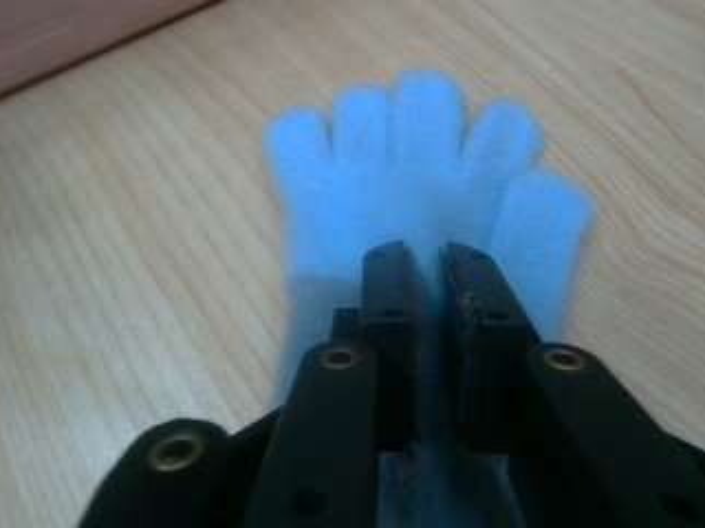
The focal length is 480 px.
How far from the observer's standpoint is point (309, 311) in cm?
10.0

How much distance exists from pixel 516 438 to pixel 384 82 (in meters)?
0.12

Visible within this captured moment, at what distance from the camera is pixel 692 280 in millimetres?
111

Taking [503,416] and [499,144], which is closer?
[503,416]

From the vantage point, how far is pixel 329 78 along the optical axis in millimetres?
160

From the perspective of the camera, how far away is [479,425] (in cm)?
7.3

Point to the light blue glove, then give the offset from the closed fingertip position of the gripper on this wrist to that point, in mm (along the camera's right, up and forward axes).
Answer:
[410, 185], offset (-1, 24, -2)

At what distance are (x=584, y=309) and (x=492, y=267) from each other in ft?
0.12

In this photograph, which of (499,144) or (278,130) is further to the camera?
(278,130)

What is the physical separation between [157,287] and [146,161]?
46 mm

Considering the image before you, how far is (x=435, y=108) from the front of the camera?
0.13 m

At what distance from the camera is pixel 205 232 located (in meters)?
0.13

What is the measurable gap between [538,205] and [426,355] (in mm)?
42

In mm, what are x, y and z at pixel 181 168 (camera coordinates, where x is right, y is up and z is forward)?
(-51, 29, 146)

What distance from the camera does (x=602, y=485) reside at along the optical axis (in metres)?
0.05

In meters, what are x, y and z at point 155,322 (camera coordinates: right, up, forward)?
(-0.048, -0.014, 0.120)

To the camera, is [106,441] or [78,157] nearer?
[106,441]

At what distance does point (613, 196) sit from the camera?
12.5 cm
